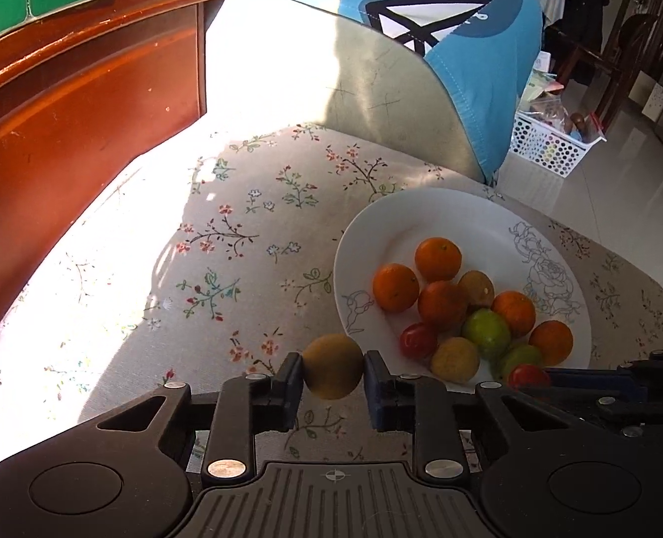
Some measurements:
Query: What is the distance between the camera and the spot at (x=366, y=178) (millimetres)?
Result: About 317 millimeters
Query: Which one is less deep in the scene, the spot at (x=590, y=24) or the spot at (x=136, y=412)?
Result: The spot at (x=136, y=412)
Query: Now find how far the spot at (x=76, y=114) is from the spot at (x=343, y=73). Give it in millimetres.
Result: About 235 millimeters
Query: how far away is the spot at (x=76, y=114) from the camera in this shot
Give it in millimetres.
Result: About 210 millimeters
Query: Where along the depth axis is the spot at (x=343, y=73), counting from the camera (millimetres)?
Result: About 311 millimeters
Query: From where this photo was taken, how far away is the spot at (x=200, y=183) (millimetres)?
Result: About 289 millimeters
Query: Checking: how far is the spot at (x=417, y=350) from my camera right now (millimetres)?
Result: About 202 millimeters
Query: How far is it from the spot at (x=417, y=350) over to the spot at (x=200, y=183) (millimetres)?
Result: About 215 millimeters
